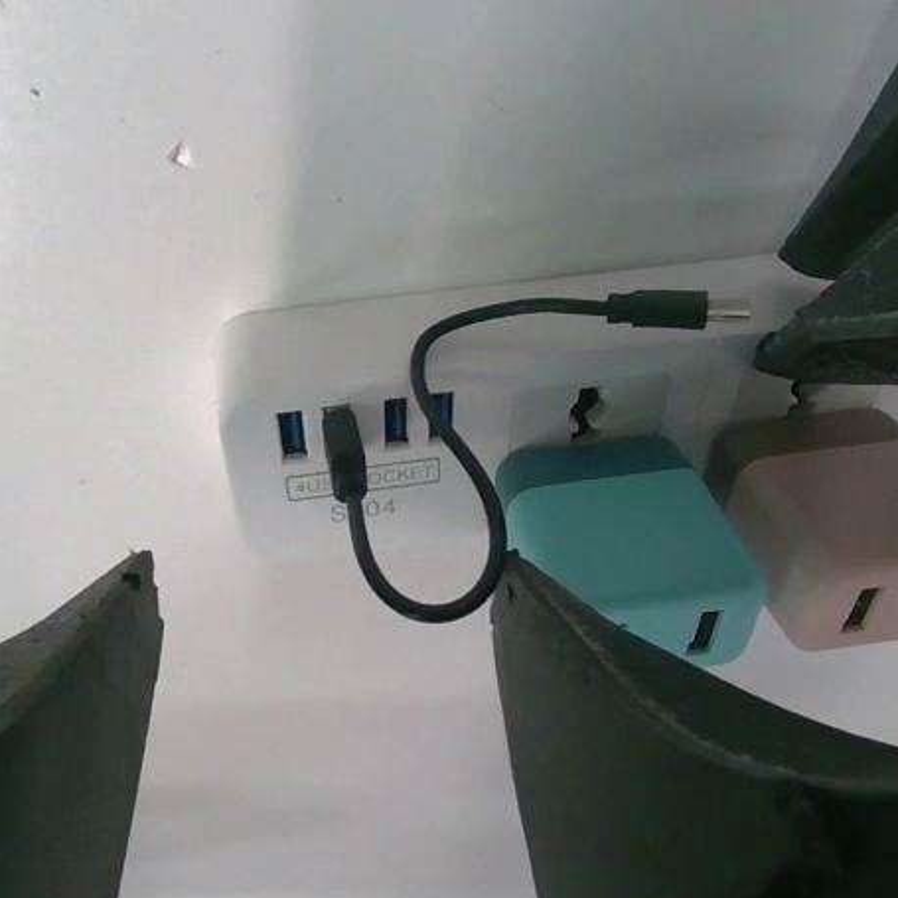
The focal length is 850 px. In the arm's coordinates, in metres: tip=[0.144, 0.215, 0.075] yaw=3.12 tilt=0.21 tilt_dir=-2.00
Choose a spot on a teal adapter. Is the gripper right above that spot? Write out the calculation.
Teal adapter: pixel (610, 512)
Going straight down, the gripper lands at: (314, 448)
Gap right in the image ~ 0.056 m
Gap up in the image ~ -0.003 m
Image right, in the arm's axes = (cos(yaw), sin(yaw)) = (cos(3.12), sin(3.12)) = (-1.000, 0.022)
Image up, in the arm's axes = (-sin(yaw), cos(yaw)) = (-0.022, -1.000)
Move = gap right * image right + gap up * image up = 0.056 * (-1.000, 0.022) + (-0.003) * (-0.022, -1.000) = (-0.056, 0.004) m
New position = tip + move = (0.144, 0.215) + (-0.056, 0.004) = (0.088, 0.219) m
Distance to move = sqrt((-0.056)**2 + 0.004**2) = 0.056 m
Lined up (within 0.02 m)? 0.056 >= 0.02, so no
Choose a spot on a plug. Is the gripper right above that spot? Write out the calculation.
Plug: pixel (885, 551)
Going straight down, the gripper lands at: (314, 448)
Gap right in the image ~ 0.103 m
Gap up in the image ~ -0.002 m
Image right, in the arm's axes = (cos(yaw), sin(yaw)) = (cos(3.12), sin(3.12)) = (-1.000, 0.022)
Image up, in the arm's axes = (-sin(yaw), cos(yaw)) = (-0.022, -1.000)
Move = gap right * image right + gap up * image up = 0.103 * (-1.000, 0.022) + (-0.002) * (-0.022, -1.000) = (-0.103, 0.004) m
New position = tip + move = (0.144, 0.215) + (-0.103, 0.004) = (0.041, 0.219) m
Distance to move = sqrt((-0.103)**2 + 0.004**2) = 0.103 m
Lined up (within 0.02 m)? 0.103 >= 0.02, so no
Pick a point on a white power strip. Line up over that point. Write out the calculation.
White power strip: pixel (308, 356)
Going straight down, the gripper lands at: (314, 448)
Gap right in the image ~ 0.000 m
Gap up in the image ~ 0.016 m
Image right, in the arm's axes = (cos(yaw), sin(yaw)) = (cos(3.12), sin(3.12)) = (-1.000, 0.022)
Image up, in the arm's axes = (-sin(yaw), cos(yaw)) = (-0.022, -1.000)
Move = gap right * image right + gap up * image up = 0.000 * (-1.000, 0.022) + 0.016 * (-0.022, -1.000) = (0.000, -0.016) m
New position = tip + move = (0.144, 0.215) + (0.000, -0.016) = (0.144, 0.199) m
Distance to move = sqrt(0.000**2 + (-0.016)**2) = 0.016 m
Lined up to begin with (within 0.02 m)? 0.016 < 0.02, so yes
